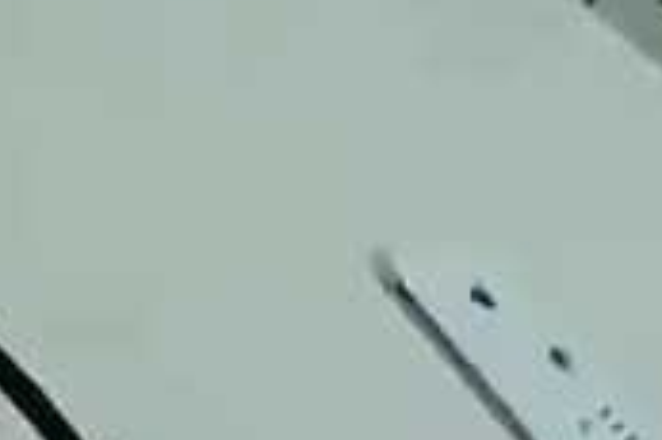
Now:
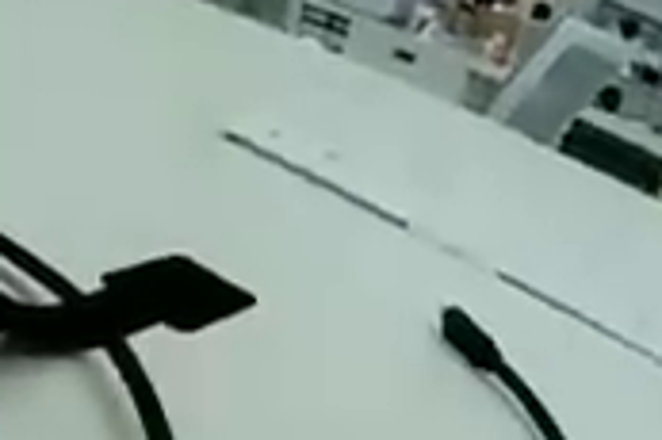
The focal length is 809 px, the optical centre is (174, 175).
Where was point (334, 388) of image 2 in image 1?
out of view
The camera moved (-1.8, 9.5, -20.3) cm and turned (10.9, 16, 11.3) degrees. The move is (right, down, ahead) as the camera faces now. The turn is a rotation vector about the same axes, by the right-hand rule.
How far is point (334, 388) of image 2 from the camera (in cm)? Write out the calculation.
In image 1: out of view, so can't triangulate
Depth ≈ 22.3 cm
